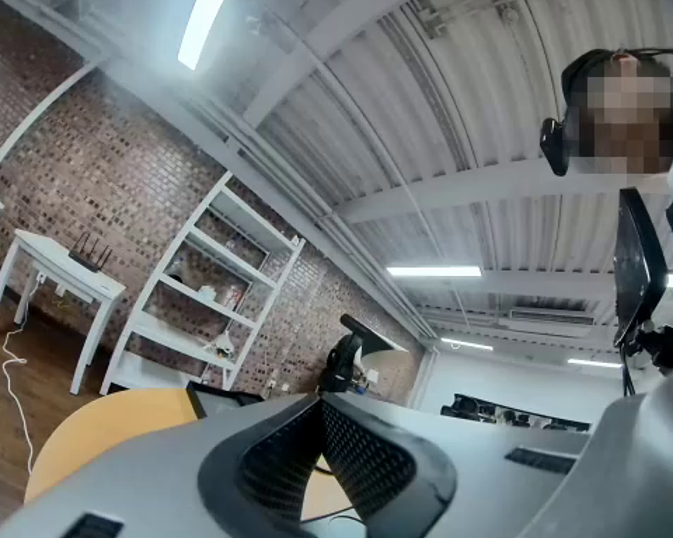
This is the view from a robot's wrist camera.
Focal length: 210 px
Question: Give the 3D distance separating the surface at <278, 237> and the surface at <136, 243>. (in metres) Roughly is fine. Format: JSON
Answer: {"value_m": 1.4}

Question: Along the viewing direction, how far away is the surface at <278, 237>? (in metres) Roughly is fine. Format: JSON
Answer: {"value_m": 2.0}

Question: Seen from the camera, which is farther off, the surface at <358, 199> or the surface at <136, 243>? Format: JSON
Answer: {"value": "surface at <358, 199>"}

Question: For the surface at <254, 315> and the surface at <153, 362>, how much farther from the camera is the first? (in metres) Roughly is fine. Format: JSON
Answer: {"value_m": 0.8}

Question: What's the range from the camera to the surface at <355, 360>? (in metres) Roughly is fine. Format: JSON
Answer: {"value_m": 2.5}

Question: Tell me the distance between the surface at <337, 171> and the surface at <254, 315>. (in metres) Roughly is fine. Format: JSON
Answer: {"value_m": 2.0}

